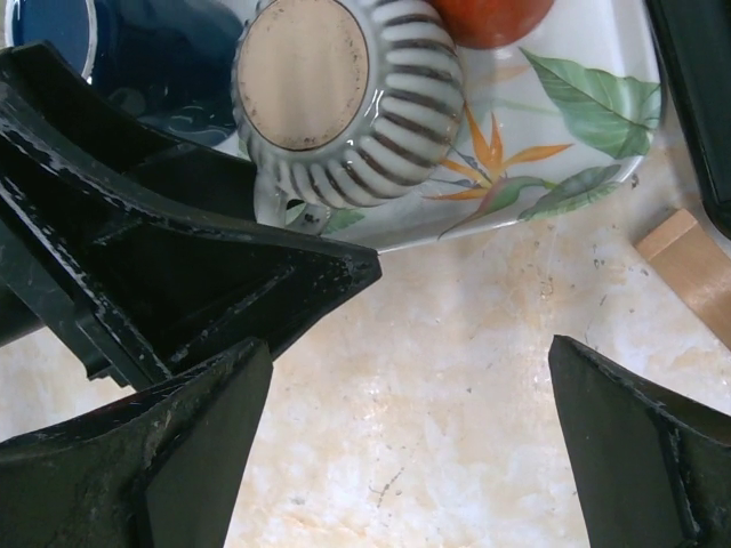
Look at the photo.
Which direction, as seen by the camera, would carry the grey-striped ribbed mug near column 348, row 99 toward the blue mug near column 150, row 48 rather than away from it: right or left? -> Left
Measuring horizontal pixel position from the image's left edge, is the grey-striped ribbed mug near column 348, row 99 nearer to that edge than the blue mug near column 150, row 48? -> No
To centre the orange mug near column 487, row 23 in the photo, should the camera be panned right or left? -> Right
